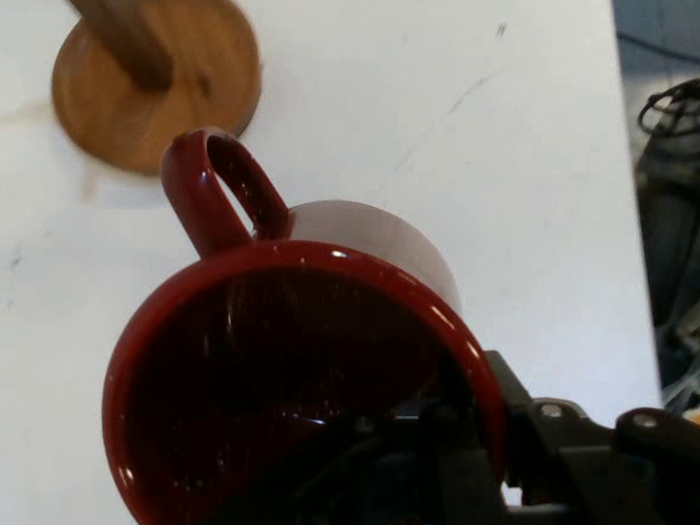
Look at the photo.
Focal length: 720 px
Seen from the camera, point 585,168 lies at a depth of 437 mm.
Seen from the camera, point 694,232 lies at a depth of 840 mm.
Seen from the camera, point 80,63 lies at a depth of 501 mm.
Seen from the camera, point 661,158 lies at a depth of 862 mm.
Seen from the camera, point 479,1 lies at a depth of 484 mm.
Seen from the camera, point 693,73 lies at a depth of 1027 mm.
